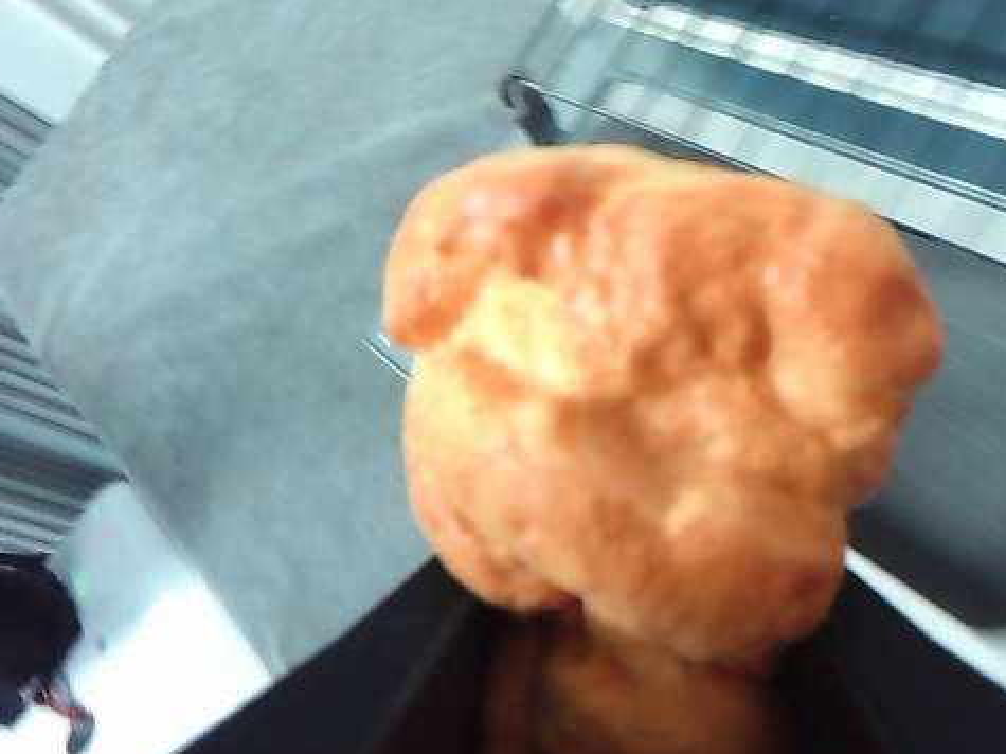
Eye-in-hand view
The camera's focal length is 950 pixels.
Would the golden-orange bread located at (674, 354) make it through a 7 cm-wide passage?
Yes

